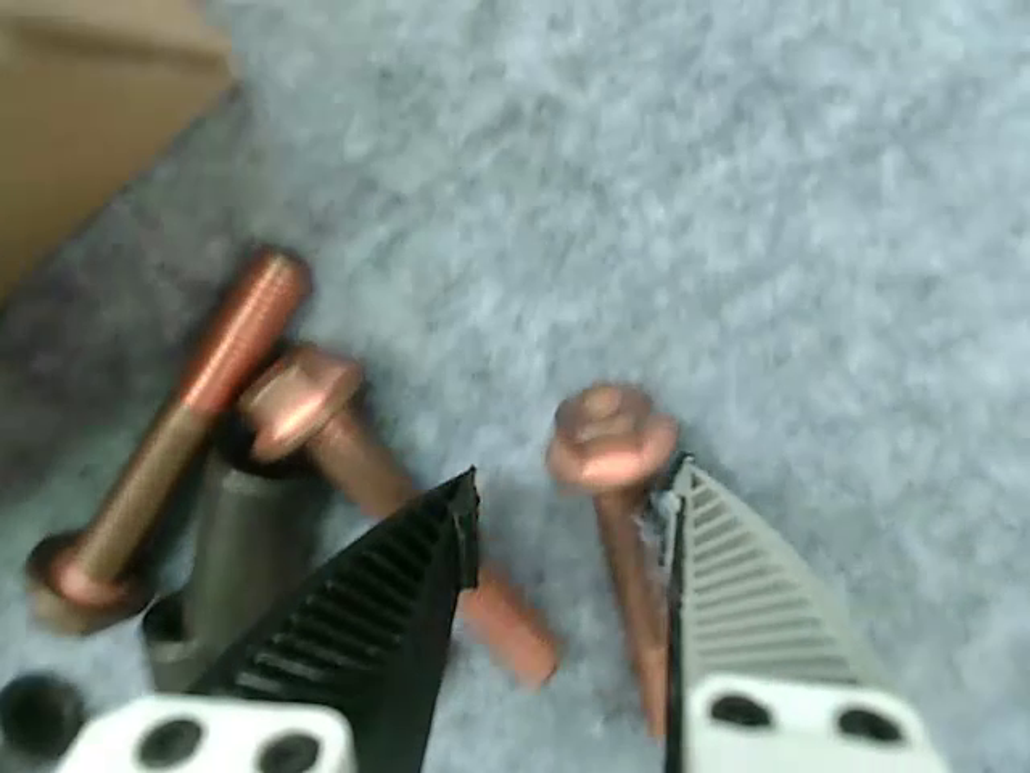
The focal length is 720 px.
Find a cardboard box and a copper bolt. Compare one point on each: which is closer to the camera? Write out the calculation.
Cardboard box: at (105, 79), depth ≈ 7.1 cm
Copper bolt: at (84, 583), depth ≈ 12.0 cm
Compare the depths: 7.1 < 12.0
Closer to the camera: cardboard box
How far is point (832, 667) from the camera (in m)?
0.081
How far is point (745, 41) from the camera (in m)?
0.099
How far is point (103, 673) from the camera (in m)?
0.144
